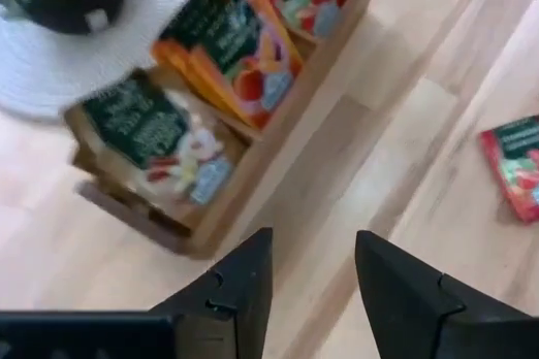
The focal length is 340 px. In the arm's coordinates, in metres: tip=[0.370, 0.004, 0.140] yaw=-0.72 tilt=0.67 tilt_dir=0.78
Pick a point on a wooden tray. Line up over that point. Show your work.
Wooden tray: pixel (196, 242)
Where the gripper would land: (297, 274)
Offset right in the image ≈ -0.060 m
Offset up in the image ≈ 0.014 m
Image right, in the arm's axes = (cos(yaw), sin(yaw)) = (cos(-0.72), sin(-0.72)) = (0.752, -0.659)
Image up, in the arm's axes = (-sin(yaw), cos(yaw)) = (0.659, 0.752)
Move = offset right * image right + offset up * image up = -0.060 * (0.752, -0.659) + 0.014 * (0.659, 0.752) = (-0.036, 0.050) m
New position = tip + move = (0.370, 0.004) + (-0.036, 0.050) = (0.334, 0.054) m
Distance to move = sqrt((-0.036)^2 + 0.050^2) = 0.062 m
Lined up to begin with (within 0.02 m)? 0.062 >= 0.02, so no
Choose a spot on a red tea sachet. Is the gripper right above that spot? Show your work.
Red tea sachet: pixel (535, 164)
Where the gripper would land: (297, 274)
Offset right in the image ≈ 0.181 m
Offset up in the image ≈ 0.080 m
Image right, in the arm's axes = (cos(yaw), sin(yaw)) = (cos(-0.72), sin(-0.72)) = (0.752, -0.659)
Image up, in the arm's axes = (-sin(yaw), cos(yaw)) = (0.659, 0.752)
Move = offset right * image right + offset up * image up = 0.181 * (0.752, -0.659) + 0.080 * (0.659, 0.752) = (0.189, -0.059) m
New position = tip + move = (0.370, 0.004) + (0.189, -0.059) = (0.559, -0.055) m
Distance to move = sqrt(0.189^2 + (-0.059)^2) = 0.198 m
Lined up (within 0.02 m)? 0.198 >= 0.02, so no
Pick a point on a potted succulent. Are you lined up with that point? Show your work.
Potted succulent: pixel (76, 17)
Where the gripper would land: (297, 274)
Offset right in the image ≈ -0.152 m
Offset up in the image ≈ 0.164 m
Image right, in the arm's axes = (cos(yaw), sin(yaw)) = (cos(-0.72), sin(-0.72)) = (0.752, -0.659)
Image up, in the arm's axes = (-sin(yaw), cos(yaw)) = (0.659, 0.752)
Move = offset right * image right + offset up * image up = -0.152 * (0.752, -0.659) + 0.164 * (0.659, 0.752) = (-0.006, 0.223) m
New position = tip + move = (0.370, 0.004) + (-0.006, 0.223) = (0.364, 0.227) m
Distance to move = sqrt((-0.006)^2 + 0.223^2) = 0.223 m
Lined up (within 0.02 m)? 0.223 >= 0.02, so no
